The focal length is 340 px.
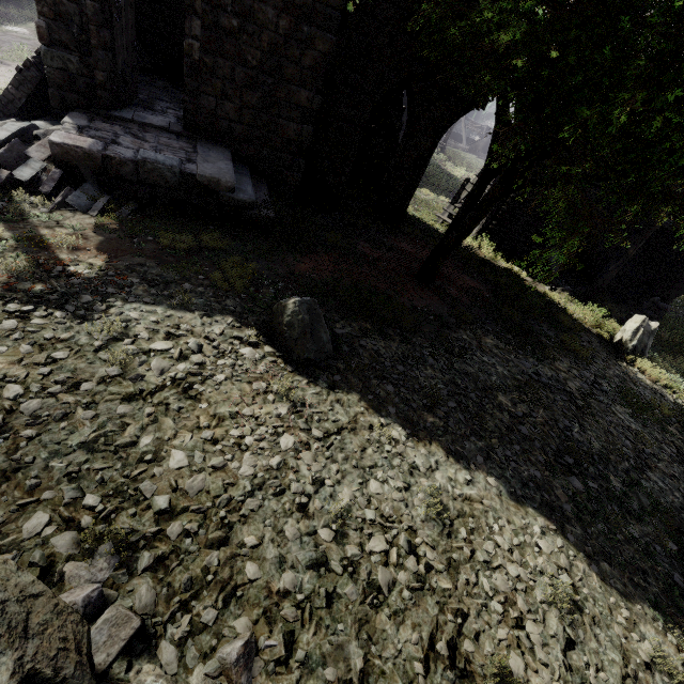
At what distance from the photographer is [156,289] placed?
18.5 ft

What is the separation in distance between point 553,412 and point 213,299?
707cm

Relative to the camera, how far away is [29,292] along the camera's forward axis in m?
4.66

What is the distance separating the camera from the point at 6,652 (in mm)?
1706

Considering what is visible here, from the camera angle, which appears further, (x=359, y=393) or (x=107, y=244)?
(x=107, y=244)

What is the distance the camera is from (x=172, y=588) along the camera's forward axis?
9.12ft

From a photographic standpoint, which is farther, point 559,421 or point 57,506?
point 559,421

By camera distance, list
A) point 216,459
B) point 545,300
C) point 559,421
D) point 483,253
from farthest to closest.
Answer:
1. point 483,253
2. point 545,300
3. point 559,421
4. point 216,459

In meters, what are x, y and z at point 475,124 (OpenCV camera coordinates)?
(18.59, -30.39, 47.78)

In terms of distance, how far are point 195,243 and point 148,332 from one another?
2.86 metres

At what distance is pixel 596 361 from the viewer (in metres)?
9.98

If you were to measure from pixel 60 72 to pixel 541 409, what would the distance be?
12.7 meters

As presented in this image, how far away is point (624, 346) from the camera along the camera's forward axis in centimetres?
1099

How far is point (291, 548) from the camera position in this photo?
332 cm

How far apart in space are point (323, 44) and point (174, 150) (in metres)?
4.47

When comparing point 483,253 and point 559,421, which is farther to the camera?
point 483,253

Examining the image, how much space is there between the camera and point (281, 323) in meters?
5.17

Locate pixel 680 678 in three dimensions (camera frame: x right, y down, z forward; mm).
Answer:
(3643, 3620, 3684)

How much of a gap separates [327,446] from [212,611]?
201 cm

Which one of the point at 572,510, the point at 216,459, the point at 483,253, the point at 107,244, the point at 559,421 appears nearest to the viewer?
the point at 216,459

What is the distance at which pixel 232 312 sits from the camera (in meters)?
5.84

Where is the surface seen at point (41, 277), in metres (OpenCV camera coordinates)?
(-4.37, -0.94, 4.97)

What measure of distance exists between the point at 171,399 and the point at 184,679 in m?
2.59
